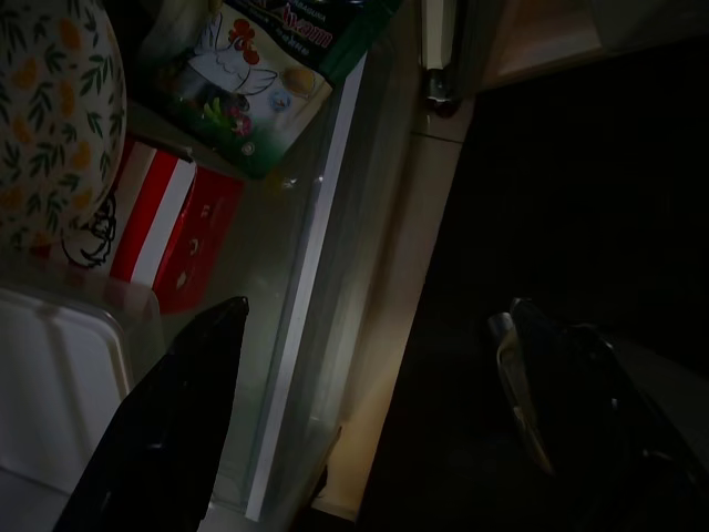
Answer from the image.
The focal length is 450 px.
Question: Give an estimate of the distance between the spot at <70, 113> and the spot at <556, 338>. Measure in centimeters. Tell me briefly.
Answer: 28.1 centimeters

Question: Checking: how far is the spot at <114, 44> from the spot at <98, 355> (centimeters)? Tell me briefly.
Answer: approx 16.4 centimeters

Question: how far away is the spot at <10, 469> from the camera in this shot
Measure in centimeters. Tell me briefly.
Answer: Roughly 31.8 centimeters.

Question: I'd like the distance from the camera to the spot at <321, 172>. Measure in centimeters. Tell me briefly.
Answer: That's 32.7 centimeters.

Question: Work out how far the spot at <226, 68> is from the camera's viewpoint. Measure in centimeters. Tell me briefly.
Answer: That's 29.1 centimeters.

